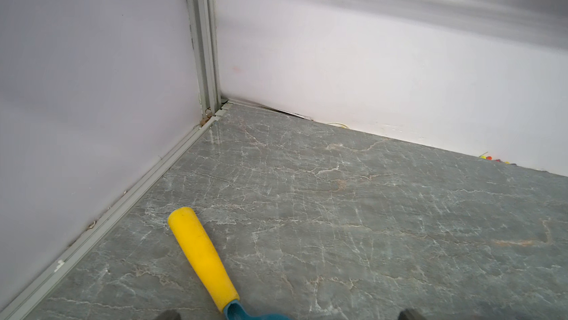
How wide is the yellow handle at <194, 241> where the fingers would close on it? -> My estimate is 2.2 centimeters.
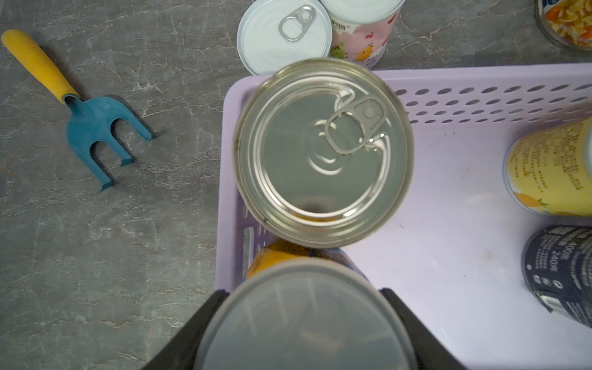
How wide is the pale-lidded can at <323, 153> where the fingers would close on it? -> My estimate is 8.1 centimeters.
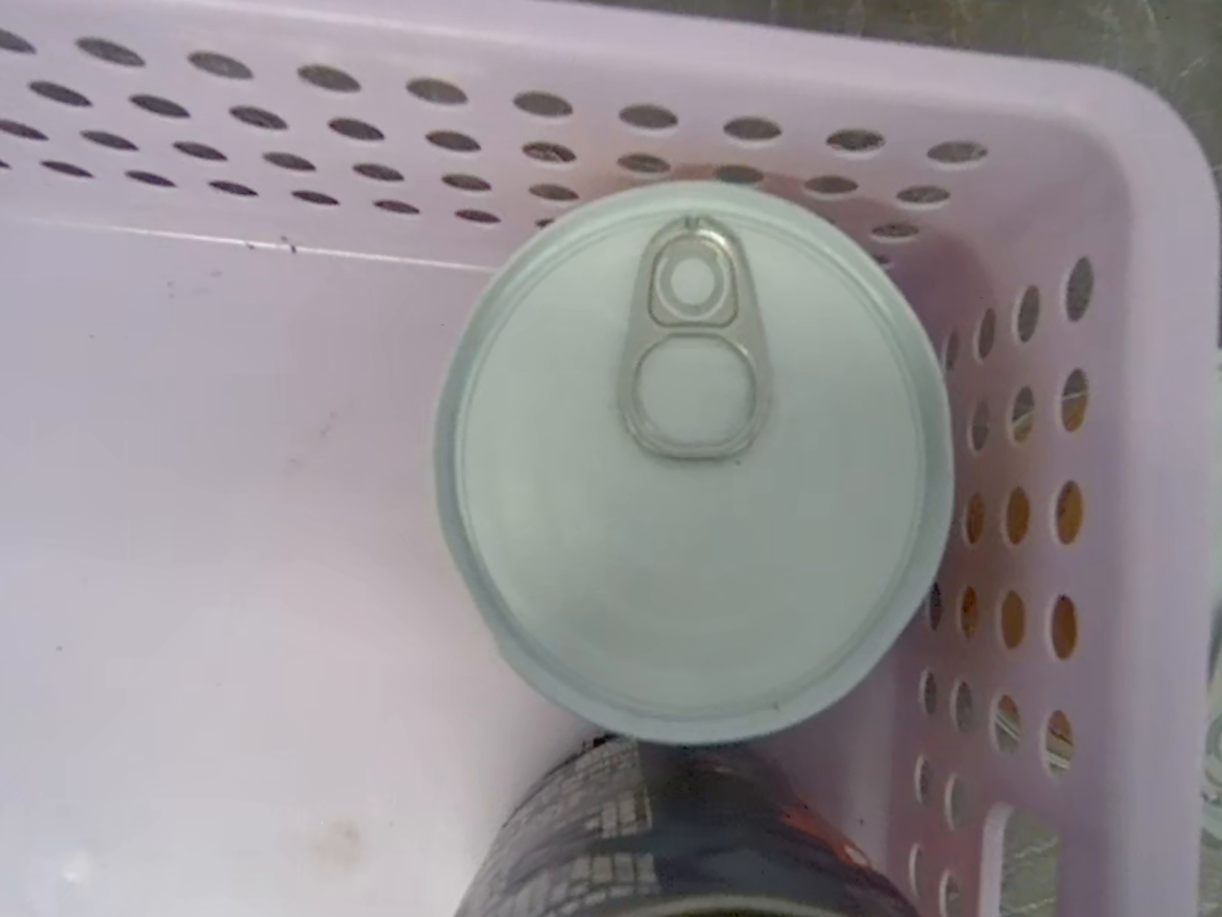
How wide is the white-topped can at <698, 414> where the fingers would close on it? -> My estimate is 7.2 centimeters.
